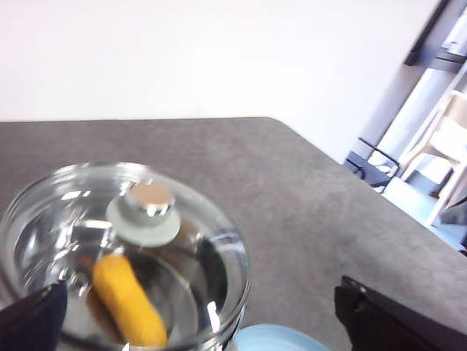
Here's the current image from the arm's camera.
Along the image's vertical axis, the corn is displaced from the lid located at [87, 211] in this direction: down.
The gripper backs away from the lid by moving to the right.
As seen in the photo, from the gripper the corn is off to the left.
